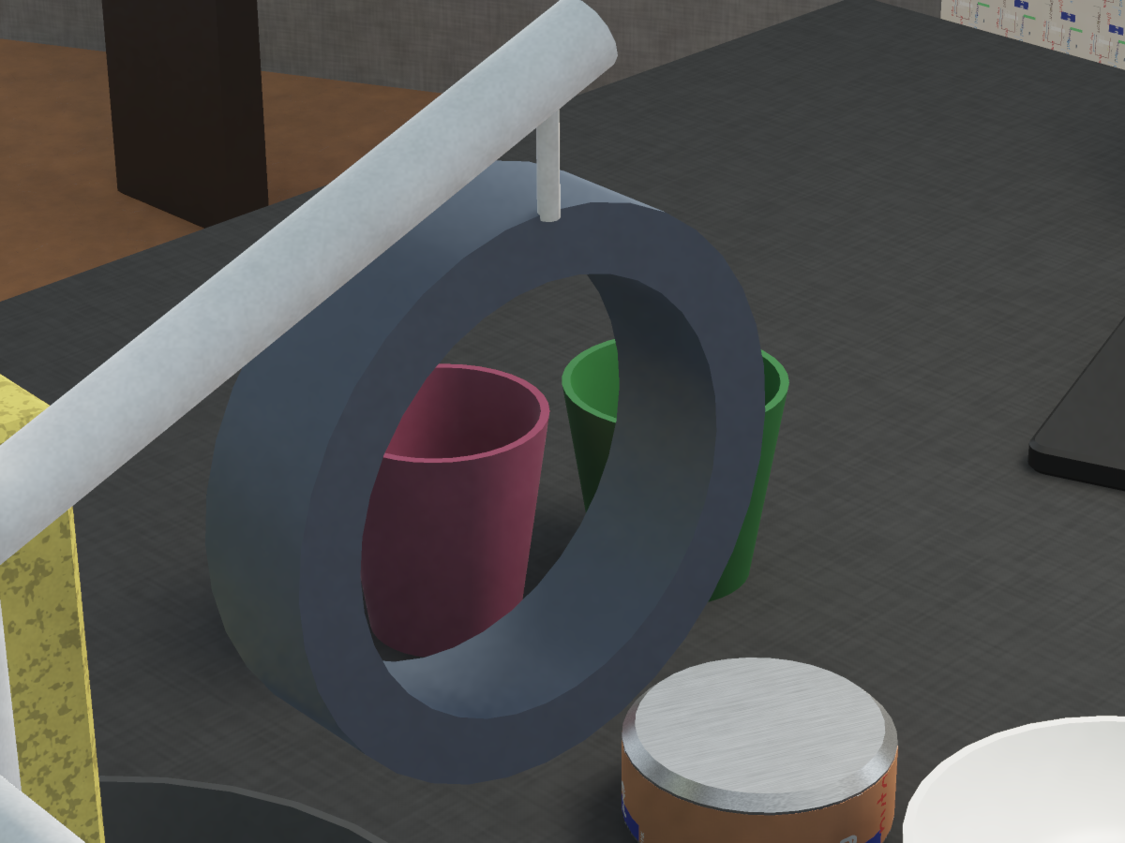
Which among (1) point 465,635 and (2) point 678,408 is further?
(1) point 465,635

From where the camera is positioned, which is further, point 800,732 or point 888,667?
point 888,667

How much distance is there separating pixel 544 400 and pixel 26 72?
11.374 feet

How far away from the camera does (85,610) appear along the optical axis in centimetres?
100.4

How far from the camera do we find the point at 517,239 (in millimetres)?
428

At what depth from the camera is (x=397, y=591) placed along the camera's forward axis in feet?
3.153

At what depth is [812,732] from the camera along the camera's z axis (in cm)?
86.6

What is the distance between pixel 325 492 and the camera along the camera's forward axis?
41.9 centimetres

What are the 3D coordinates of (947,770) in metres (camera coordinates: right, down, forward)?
(0.116, 0.106, 0.855)

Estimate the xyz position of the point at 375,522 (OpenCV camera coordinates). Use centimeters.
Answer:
(-6.3, 3.4, 94.9)

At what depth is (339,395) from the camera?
417 mm

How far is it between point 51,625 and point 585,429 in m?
0.522

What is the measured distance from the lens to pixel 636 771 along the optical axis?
2.813 feet

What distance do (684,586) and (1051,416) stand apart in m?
0.649

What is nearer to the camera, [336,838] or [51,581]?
[51,581]

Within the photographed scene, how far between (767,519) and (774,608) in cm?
6.6

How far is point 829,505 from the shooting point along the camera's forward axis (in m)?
1.070
